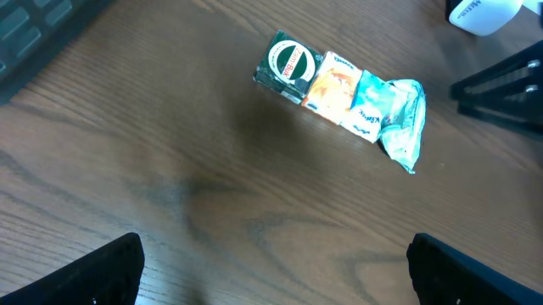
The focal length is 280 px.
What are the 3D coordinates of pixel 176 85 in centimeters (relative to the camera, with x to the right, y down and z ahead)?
(-10.2, -7.1, 28.7)

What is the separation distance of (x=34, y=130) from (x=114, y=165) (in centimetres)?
7.3

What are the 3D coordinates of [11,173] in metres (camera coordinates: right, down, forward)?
(-0.220, 0.017, 0.229)

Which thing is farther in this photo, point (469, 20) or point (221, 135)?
point (469, 20)

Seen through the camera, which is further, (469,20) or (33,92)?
(469,20)

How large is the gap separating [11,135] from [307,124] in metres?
0.28

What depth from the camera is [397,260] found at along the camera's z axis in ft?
1.02

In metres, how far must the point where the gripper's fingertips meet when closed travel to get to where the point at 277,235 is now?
0.19

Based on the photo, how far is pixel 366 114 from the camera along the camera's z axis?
0.31 meters

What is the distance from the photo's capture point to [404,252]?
31.7 cm

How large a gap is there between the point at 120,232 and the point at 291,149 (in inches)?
7.24

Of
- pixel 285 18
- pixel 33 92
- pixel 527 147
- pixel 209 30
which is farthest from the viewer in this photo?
pixel 527 147

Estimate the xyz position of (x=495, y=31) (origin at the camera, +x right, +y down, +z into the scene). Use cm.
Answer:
(35.2, -19.3, 43.3)

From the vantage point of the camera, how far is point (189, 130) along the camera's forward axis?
0.28m

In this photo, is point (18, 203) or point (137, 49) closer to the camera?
point (18, 203)

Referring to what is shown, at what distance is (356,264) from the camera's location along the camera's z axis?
297mm

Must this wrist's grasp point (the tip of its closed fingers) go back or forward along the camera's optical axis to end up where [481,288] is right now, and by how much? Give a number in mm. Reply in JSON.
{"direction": "back", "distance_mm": 33}

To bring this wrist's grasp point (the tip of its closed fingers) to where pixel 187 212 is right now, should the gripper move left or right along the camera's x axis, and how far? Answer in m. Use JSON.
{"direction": "left", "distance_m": 0.080}

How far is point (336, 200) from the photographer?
1.015ft

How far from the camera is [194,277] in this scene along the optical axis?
25.0cm

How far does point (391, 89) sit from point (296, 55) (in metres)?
0.12

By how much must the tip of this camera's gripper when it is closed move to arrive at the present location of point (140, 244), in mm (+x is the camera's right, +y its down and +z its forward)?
(-47, -1, 2)

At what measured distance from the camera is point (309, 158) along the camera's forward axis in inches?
12.27

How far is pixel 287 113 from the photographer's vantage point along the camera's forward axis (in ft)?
1.04

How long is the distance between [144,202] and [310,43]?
26.8 cm

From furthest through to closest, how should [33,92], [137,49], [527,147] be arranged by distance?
[527,147] → [137,49] → [33,92]

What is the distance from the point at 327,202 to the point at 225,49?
208 mm
